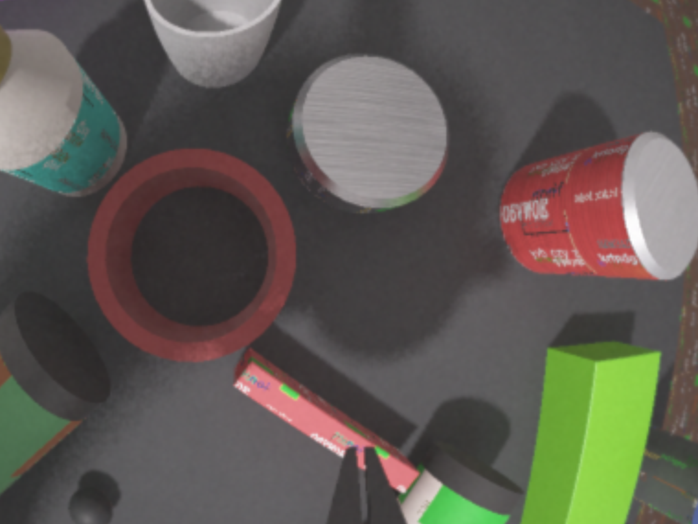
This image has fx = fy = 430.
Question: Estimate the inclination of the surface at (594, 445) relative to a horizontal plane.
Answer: 1 deg.

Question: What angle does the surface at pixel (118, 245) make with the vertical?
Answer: 0 deg.

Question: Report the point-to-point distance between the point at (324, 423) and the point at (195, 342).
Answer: 3 in.

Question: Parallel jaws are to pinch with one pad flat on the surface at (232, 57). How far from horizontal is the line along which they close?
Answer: 4 deg.

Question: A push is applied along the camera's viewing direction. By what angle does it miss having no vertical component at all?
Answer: 75 deg.

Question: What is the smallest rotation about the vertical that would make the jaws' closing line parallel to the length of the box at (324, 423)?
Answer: 40 deg.

